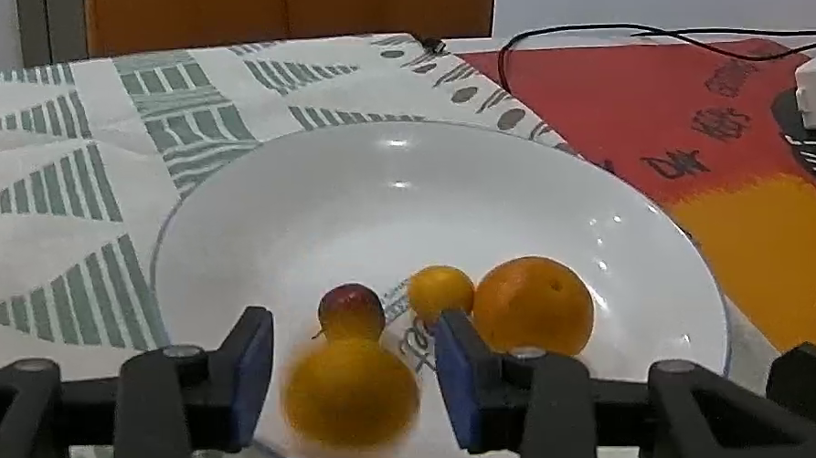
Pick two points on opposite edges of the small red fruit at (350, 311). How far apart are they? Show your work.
Physical size ~ 2.4 cm
Edge pixels: (317, 310), (385, 313)
Size in the image = sqrt((385 - 317)**2 + (313 - 310)**2) = 68 px
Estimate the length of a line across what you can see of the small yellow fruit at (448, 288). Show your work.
Physical size ~ 2.5 cm
Edge pixels: (408, 303), (471, 281)
Size in the image = sqrt((471 - 408)**2 + (303 - 281)**2) = 67 px
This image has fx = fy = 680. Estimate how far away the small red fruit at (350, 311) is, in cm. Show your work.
Distance from the camera = focal length * physical size / size in the image = 680 * 2.4 / 68 = 24.0 cm
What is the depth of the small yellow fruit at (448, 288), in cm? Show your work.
Distance from the camera = focal length * physical size / size in the image = 680 * 2.5 / 67 = 25.4 cm
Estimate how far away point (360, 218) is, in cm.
29.5
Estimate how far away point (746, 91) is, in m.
0.530
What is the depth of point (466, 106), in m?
0.411
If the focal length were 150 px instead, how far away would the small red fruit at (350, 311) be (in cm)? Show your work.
Distance from the camera = focal length * physical size / size in the image = 150 * 2.4 / 68 = 5.3 cm
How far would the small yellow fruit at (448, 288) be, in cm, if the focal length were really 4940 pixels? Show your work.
Distance from the camera = focal length * physical size / size in the image = 4940 * 2.5 / 67 = 184.3 cm
